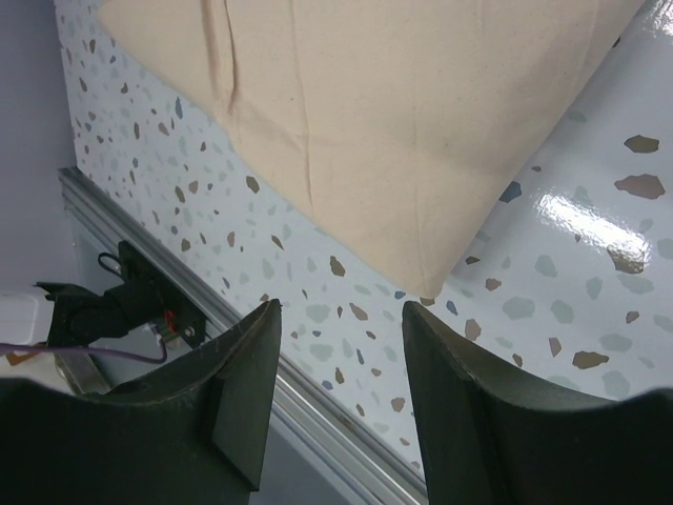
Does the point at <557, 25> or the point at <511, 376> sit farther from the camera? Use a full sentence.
Of the point at <557, 25> and the point at <511, 376>, the one sitting further away is the point at <557, 25>.

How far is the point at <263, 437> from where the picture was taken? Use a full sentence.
In this image, the depth of the point at <263, 437> is roughly 11.8 cm.

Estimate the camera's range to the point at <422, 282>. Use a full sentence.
The distance from the camera to the point at <422, 282> is 25.3 cm.

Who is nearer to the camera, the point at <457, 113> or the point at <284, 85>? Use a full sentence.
Comparing how far the point at <457, 113> and the point at <284, 85> are from the camera, the nearer is the point at <457, 113>.

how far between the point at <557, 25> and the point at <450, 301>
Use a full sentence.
A string stretched from the point at <557, 25> to the point at <450, 301> would measure 18.1 cm.

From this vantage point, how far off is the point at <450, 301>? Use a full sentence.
From where the picture was taken, the point at <450, 301> is about 29.8 cm away.

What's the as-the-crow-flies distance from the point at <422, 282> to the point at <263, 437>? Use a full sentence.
The direct distance between the point at <422, 282> and the point at <263, 437> works out to 15.7 cm.

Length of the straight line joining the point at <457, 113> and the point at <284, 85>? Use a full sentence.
In the real scene, the point at <457, 113> and the point at <284, 85> are separated by 12.0 cm, point to point.

